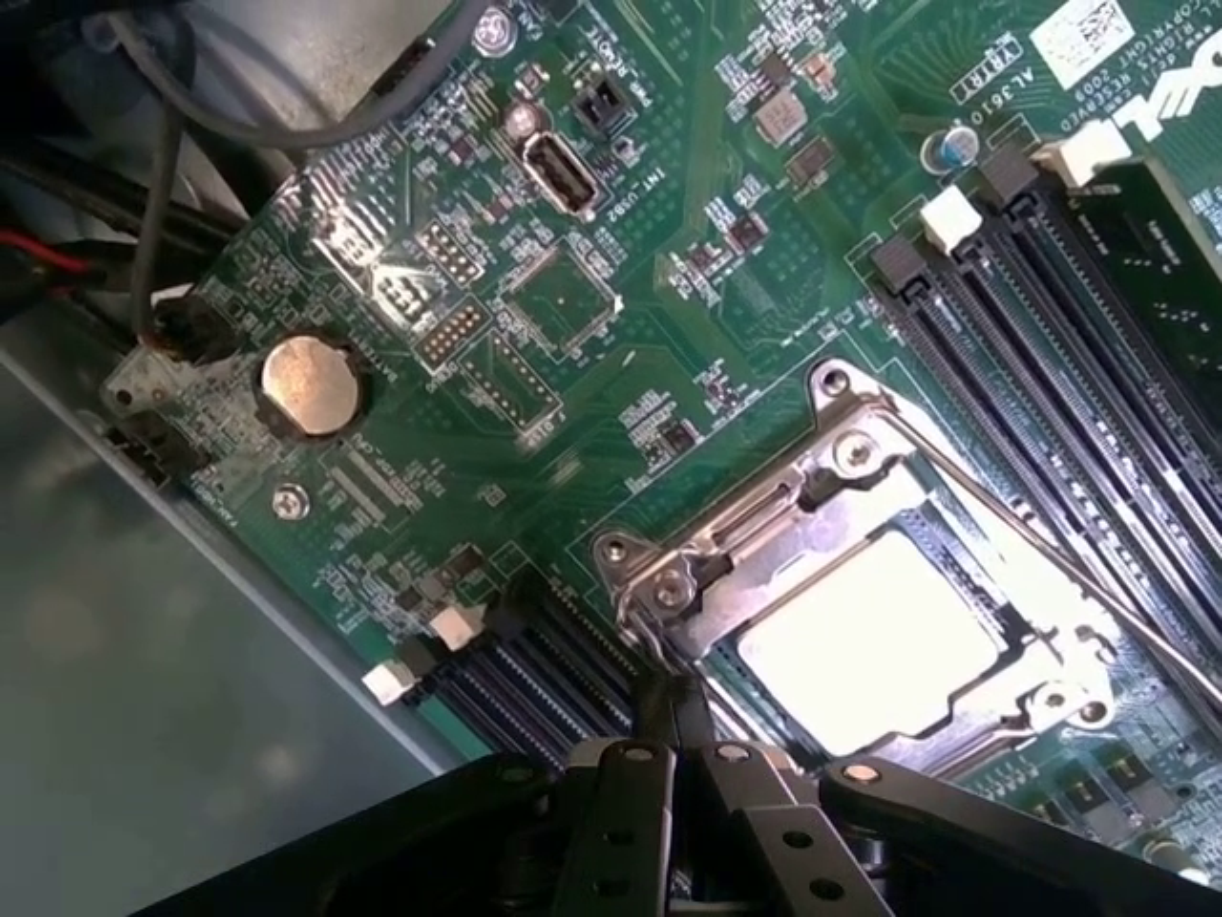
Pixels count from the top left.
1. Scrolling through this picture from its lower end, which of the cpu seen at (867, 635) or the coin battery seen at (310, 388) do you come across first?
the cpu
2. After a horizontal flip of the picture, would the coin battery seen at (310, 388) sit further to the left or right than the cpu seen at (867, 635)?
right
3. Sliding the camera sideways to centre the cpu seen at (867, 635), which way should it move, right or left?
right
